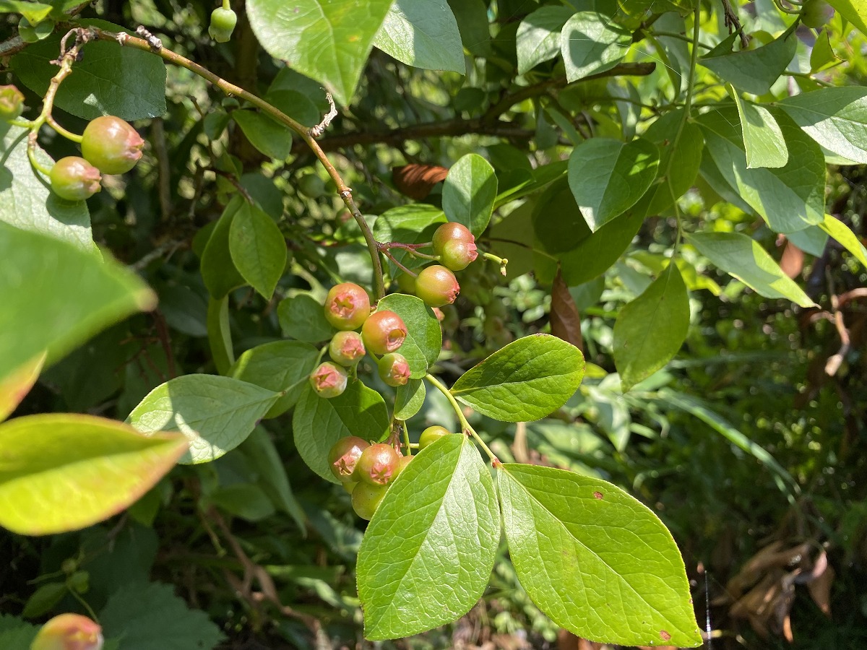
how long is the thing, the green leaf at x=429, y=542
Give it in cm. Approximately 4.2 cm.
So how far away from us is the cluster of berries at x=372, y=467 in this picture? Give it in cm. Approximately 18.8 cm.
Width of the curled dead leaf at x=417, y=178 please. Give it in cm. Approximately 1.2 cm.
